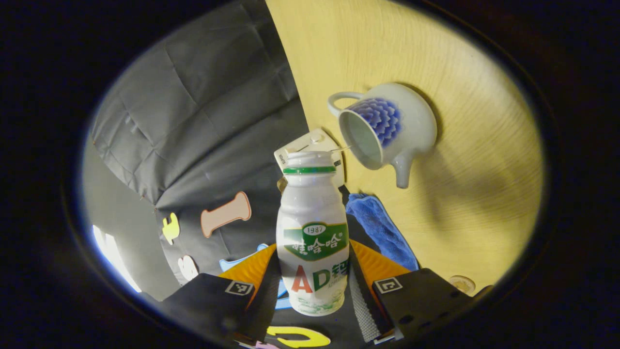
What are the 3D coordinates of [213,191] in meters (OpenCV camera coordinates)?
(-0.589, 0.092, 0.788)

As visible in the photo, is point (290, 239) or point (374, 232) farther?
point (374, 232)

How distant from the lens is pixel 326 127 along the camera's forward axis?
18.72 inches

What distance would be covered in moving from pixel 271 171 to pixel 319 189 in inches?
29.05

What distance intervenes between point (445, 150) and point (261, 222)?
0.721 metres

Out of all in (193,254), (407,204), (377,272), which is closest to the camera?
(377,272)

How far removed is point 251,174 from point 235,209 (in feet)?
0.753

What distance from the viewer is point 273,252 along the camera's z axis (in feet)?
0.364

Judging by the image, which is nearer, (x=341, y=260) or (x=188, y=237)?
(x=341, y=260)

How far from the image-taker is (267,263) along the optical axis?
92mm

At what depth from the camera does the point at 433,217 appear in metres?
0.190

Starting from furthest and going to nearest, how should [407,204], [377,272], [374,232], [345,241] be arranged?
[374,232]
[407,204]
[345,241]
[377,272]

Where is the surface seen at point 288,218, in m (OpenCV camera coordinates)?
(-0.016, 0.029, 0.096)

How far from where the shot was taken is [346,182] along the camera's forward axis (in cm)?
61.9

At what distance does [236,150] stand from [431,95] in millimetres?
999

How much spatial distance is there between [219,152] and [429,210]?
1.092m

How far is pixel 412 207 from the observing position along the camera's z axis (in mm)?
246

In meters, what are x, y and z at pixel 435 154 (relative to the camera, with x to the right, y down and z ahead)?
(0.142, -0.031, 0.139)

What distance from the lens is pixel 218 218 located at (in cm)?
70.4

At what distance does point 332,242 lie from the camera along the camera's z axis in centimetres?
9.4

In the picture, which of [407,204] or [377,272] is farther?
[407,204]

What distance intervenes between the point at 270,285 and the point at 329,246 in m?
0.049

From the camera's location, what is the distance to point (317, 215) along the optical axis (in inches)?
3.66
